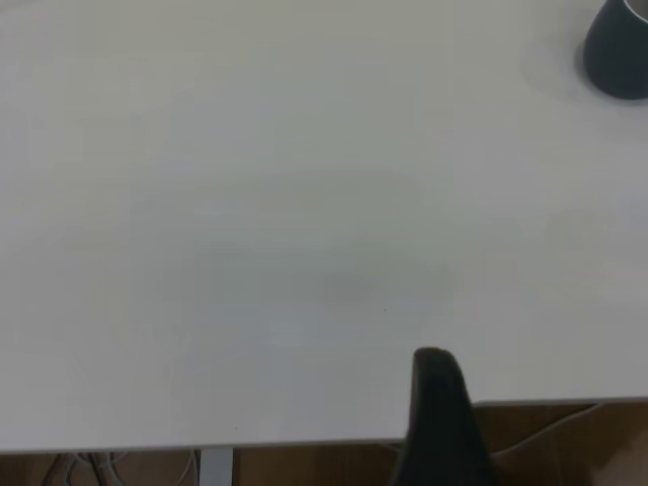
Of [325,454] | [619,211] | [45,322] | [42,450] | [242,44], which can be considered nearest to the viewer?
[42,450]

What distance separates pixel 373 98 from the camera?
1.901ft

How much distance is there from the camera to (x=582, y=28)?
611 millimetres

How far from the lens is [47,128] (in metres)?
0.571

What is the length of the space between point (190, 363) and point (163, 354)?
0.90 inches

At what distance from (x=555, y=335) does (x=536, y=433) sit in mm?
863

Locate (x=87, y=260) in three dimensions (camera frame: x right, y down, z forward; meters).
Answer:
(-0.200, 0.009, 0.514)

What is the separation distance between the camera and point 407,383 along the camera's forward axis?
1.530 feet

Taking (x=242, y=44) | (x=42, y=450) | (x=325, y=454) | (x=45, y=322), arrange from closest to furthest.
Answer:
1. (x=42, y=450)
2. (x=45, y=322)
3. (x=242, y=44)
4. (x=325, y=454)

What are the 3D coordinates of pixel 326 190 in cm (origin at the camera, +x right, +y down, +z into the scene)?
(-0.4, -5.2, 53.9)

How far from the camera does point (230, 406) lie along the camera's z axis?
46.2cm

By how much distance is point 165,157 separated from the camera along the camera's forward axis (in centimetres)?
55.6

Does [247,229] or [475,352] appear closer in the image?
[475,352]

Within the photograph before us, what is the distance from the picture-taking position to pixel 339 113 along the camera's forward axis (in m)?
0.573

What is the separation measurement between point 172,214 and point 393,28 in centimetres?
28.5

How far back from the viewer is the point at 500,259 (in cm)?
50.8

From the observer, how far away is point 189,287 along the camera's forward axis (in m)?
0.502

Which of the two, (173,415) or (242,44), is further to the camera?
(242,44)

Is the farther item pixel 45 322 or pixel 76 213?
pixel 76 213

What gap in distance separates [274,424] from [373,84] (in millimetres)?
324

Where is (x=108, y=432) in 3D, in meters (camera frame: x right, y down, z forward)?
(-0.162, 0.133, 0.455)

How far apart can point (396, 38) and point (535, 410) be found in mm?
919

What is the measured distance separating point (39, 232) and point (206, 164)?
149 mm
